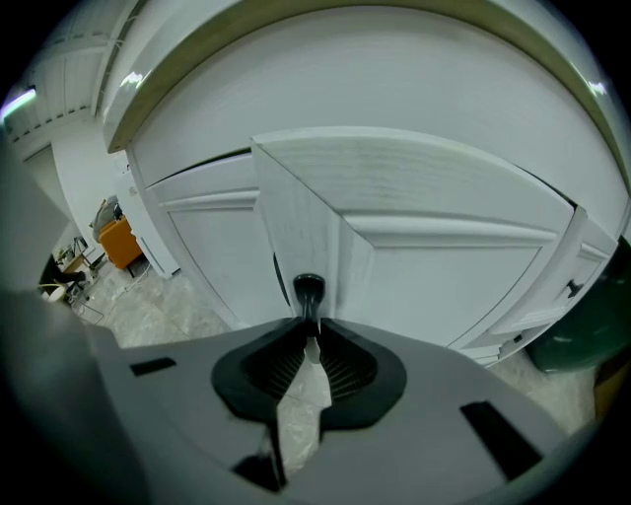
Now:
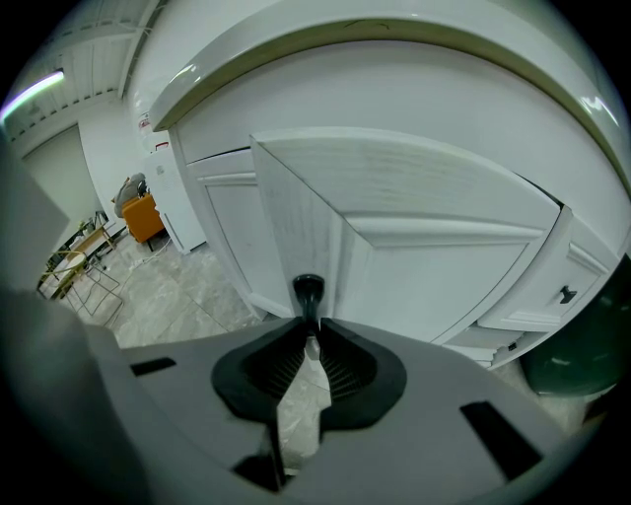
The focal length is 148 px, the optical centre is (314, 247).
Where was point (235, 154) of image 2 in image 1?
[191, 172]
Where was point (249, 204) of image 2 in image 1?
[217, 231]
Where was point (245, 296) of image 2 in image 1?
[231, 324]
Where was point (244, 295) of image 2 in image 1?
[230, 323]
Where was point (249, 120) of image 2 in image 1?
[202, 127]
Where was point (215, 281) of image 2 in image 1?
[200, 306]
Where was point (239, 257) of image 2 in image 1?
[217, 288]
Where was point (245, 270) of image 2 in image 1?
[226, 300]
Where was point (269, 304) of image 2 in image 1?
hidden
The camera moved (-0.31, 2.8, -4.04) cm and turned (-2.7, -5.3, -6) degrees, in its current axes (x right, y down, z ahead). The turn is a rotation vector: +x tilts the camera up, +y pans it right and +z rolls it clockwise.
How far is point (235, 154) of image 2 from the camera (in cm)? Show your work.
Match in image 1: (191, 172)
Lens distortion: too large to triangulate
Estimated depth: about 17.4 cm
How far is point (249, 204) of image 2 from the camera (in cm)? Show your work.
Match in image 1: (217, 231)
Lens distortion: too large to triangulate
Estimated depth: about 22.5 cm
